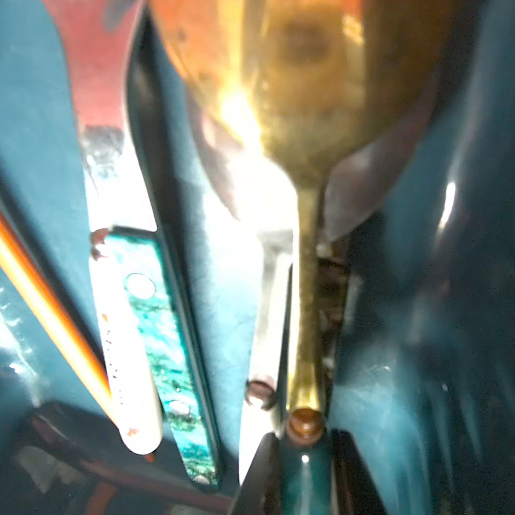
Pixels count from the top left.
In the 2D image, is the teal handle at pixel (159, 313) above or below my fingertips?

above

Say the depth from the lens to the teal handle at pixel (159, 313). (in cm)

8.8

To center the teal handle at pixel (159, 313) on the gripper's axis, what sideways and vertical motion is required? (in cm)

3.6 to the left; 3.6 up

